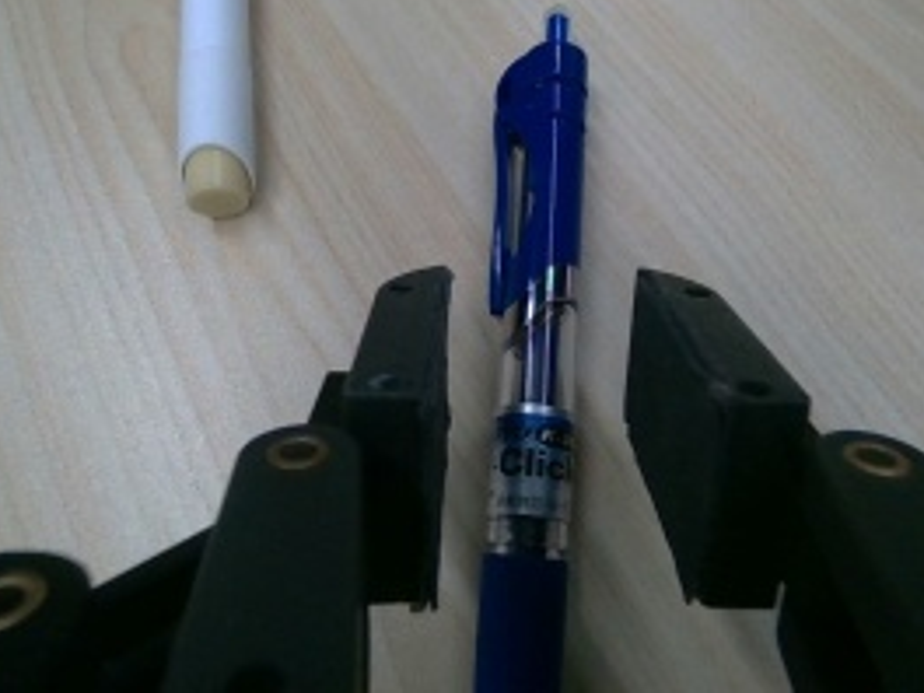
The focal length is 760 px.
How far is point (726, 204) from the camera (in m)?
0.134
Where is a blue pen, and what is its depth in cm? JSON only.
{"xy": [540, 89], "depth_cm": 13.2}
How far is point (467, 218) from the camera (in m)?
0.134
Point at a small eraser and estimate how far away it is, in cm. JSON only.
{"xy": [215, 176], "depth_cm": 12.7}
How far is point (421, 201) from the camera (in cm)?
13.5
